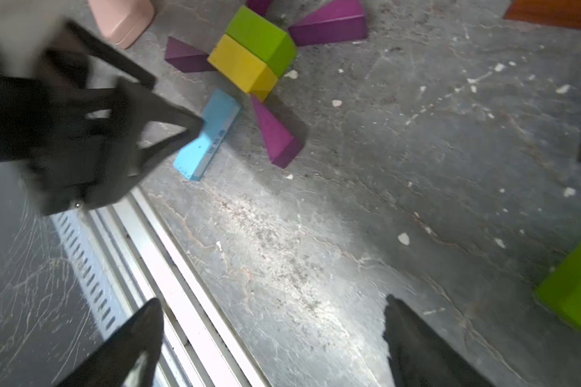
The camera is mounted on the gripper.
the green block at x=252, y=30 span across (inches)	1.2
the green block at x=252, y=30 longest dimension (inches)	2.6
